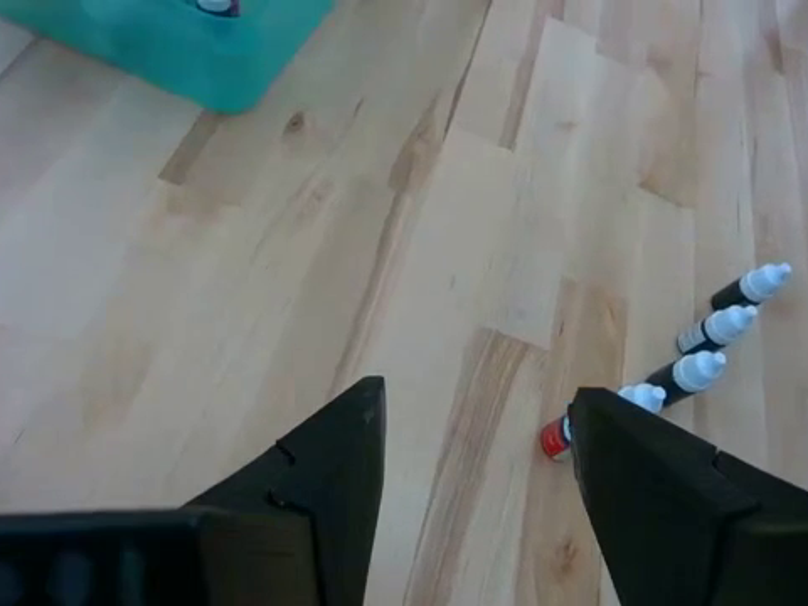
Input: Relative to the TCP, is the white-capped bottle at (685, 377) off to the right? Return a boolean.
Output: true
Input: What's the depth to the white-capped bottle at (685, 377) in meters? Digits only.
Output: 0.263
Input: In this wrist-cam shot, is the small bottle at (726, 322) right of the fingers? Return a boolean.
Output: true
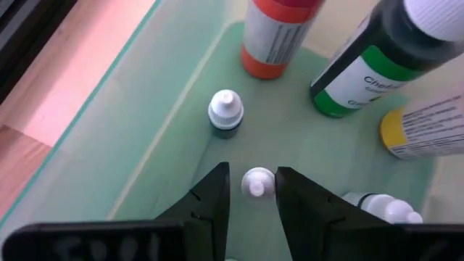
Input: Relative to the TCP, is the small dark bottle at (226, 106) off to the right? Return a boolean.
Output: false
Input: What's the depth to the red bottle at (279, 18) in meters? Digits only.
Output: 0.102
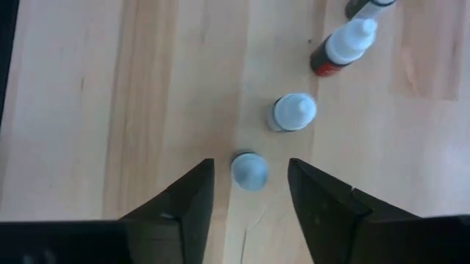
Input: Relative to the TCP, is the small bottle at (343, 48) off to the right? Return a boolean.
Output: true
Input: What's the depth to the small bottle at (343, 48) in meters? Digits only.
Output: 0.108
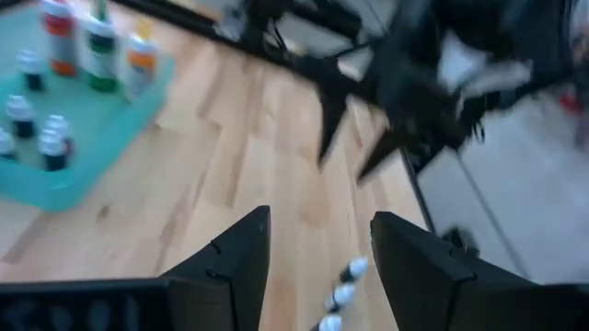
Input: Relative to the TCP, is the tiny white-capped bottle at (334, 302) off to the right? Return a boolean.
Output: true
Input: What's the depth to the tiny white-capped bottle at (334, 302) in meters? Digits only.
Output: 0.300
